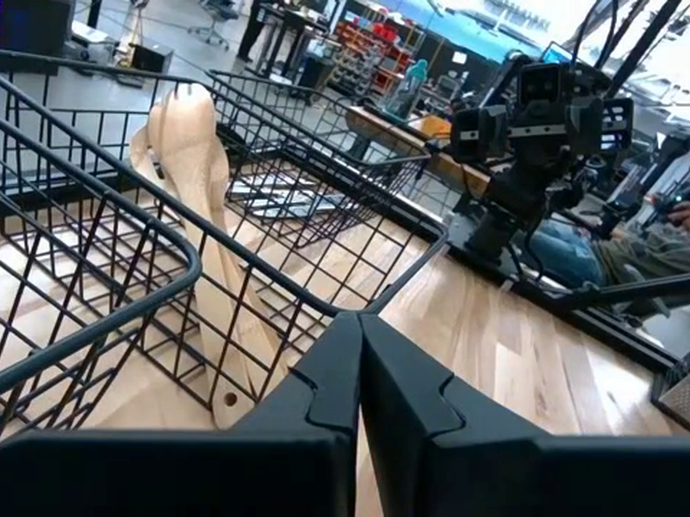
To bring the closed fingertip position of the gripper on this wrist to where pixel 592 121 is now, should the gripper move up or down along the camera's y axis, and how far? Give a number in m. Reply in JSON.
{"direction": "up", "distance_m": 0.168}

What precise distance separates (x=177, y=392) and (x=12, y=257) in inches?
5.75

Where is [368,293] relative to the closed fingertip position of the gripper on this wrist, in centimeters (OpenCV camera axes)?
(2.0, 1.5, 36.2)

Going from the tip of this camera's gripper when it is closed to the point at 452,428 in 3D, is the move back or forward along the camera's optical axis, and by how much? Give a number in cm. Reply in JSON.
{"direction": "back", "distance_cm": 5.0}

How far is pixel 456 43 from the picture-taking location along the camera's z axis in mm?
3818

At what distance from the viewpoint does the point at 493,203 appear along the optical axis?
2.336 feet

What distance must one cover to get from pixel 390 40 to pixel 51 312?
4227mm

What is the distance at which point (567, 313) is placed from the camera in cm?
70.1

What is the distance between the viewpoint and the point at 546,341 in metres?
0.572

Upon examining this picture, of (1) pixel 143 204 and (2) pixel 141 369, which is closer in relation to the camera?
(2) pixel 141 369

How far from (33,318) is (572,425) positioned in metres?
0.443

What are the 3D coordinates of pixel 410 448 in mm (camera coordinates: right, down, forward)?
(9, 28, 68)

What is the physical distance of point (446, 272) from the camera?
61.5cm

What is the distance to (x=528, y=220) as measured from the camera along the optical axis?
0.702m

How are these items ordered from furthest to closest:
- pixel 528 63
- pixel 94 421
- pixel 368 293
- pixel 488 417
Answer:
1. pixel 528 63
2. pixel 368 293
3. pixel 94 421
4. pixel 488 417

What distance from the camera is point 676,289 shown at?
2.152 feet

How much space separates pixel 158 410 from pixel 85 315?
0.084 meters

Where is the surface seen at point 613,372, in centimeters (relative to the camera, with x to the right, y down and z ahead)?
(32.9, 14.1, 58.8)

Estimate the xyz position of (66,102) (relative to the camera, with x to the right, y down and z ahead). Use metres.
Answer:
(-1.580, -0.886, 2.537)

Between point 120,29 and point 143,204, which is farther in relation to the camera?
point 120,29

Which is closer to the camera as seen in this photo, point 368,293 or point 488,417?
point 488,417

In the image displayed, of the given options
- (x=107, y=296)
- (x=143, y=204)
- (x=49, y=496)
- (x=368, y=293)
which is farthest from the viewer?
(x=368, y=293)

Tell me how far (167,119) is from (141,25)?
4.287 metres

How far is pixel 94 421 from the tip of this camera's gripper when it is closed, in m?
0.185

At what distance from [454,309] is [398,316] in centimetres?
10.0

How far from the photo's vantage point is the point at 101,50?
332.6cm

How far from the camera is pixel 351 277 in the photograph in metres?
0.480
